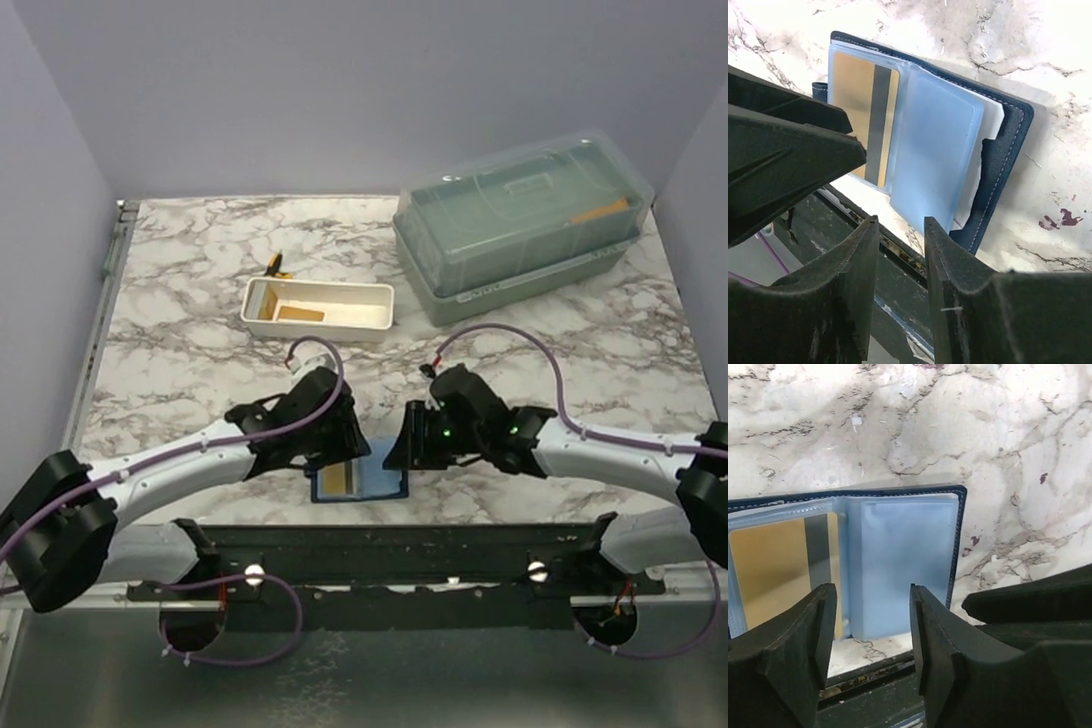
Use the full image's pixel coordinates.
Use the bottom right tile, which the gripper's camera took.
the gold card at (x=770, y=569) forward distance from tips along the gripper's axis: 1.1 centimetres.
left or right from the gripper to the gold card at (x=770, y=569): Left.
